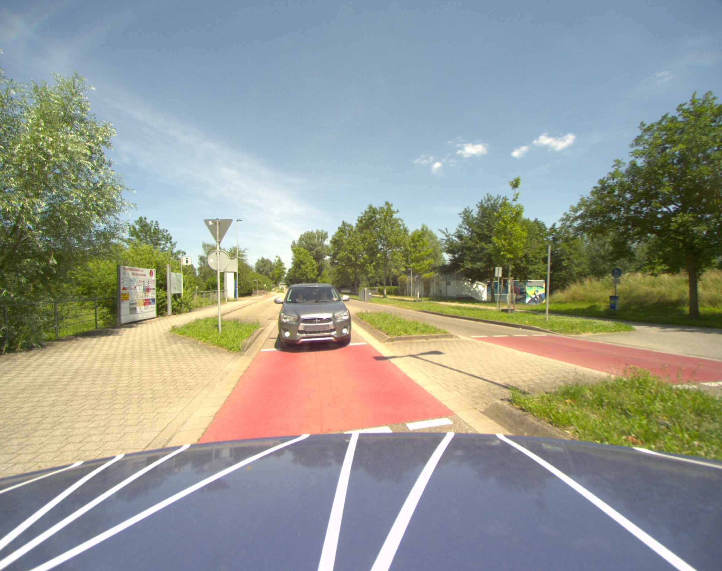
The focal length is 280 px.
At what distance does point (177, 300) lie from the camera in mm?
14152

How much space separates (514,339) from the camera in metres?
8.55

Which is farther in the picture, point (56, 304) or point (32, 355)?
point (56, 304)

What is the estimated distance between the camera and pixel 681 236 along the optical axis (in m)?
14.3

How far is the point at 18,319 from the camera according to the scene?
644 centimetres

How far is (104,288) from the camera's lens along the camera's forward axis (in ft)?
37.3

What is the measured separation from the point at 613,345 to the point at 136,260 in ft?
56.8

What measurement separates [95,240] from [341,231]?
4147 cm

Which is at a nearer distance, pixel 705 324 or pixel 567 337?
pixel 567 337

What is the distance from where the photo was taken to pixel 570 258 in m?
55.3

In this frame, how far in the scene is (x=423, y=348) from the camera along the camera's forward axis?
23.5 ft

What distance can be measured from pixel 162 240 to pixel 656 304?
60.8 metres

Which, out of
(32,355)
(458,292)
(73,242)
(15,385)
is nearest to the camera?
(15,385)

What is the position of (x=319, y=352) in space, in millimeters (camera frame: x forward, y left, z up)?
(6966, 1030, -1666)

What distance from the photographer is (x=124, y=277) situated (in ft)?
32.4

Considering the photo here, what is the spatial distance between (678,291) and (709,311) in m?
2.96

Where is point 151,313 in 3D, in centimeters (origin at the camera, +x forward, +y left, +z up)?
(1158, 878, -116)

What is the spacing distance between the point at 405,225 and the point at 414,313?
19806 millimetres

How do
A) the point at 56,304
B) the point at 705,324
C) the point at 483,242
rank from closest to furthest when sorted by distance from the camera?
1. the point at 56,304
2. the point at 705,324
3. the point at 483,242

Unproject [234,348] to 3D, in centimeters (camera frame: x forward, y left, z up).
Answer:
(685, 313, -155)

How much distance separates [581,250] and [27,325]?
67925mm

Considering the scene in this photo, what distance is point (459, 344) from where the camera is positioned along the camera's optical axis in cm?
774

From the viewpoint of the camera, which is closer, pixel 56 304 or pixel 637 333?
pixel 56 304
